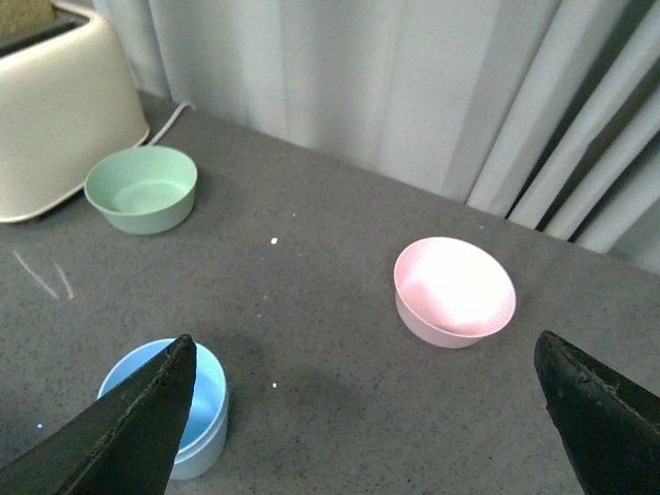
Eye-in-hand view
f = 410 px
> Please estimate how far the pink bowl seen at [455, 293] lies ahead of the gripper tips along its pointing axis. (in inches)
11.4
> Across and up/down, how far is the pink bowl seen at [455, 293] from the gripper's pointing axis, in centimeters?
12.7 to the right, 19.3 down
